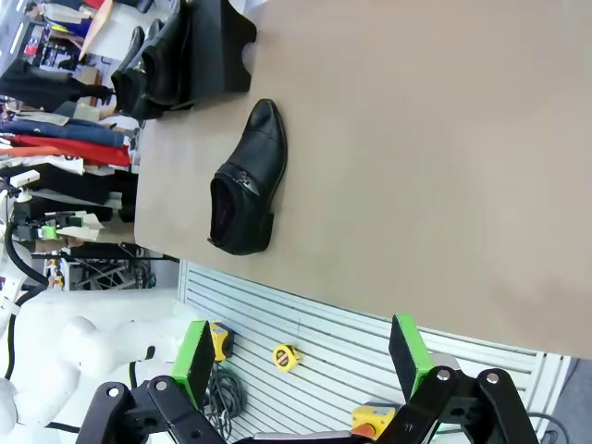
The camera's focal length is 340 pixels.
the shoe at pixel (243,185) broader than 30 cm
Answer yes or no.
no

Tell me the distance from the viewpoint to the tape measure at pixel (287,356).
approx. 71 cm

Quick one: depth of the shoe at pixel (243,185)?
approx. 53 cm

